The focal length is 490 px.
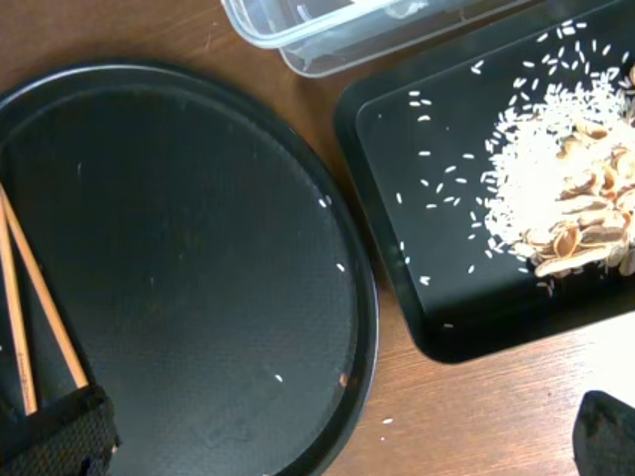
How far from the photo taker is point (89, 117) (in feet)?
1.19

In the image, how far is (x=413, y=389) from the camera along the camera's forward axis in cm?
35.2

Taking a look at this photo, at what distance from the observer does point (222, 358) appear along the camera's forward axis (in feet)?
1.22

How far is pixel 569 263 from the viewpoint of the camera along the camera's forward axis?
311 mm

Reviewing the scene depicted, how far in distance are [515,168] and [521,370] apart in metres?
0.14

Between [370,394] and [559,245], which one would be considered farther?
[370,394]

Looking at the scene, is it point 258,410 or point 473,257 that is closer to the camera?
point 473,257

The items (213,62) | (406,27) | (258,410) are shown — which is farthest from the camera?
(258,410)

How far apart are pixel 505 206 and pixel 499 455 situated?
0.598 feet

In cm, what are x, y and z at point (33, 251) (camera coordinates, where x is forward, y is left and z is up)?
(38.9, 22.1, -1.0)

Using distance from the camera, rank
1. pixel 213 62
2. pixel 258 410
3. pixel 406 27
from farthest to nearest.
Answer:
pixel 258 410 → pixel 213 62 → pixel 406 27

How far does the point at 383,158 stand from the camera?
12.94 inches

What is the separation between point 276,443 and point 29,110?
30.8 cm

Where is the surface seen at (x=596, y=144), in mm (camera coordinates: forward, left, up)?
(299, -177, 59)

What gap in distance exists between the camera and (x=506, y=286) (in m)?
0.33

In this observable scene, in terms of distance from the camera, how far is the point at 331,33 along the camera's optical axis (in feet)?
0.92

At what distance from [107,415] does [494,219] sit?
27.8 centimetres

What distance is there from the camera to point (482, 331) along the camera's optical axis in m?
0.33

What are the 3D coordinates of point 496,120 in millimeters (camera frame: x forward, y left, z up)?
(310, -116, 76)

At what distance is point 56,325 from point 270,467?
0.20 metres

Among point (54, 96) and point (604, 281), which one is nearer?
point (604, 281)

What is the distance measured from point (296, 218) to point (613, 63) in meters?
0.23

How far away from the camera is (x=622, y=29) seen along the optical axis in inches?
11.32
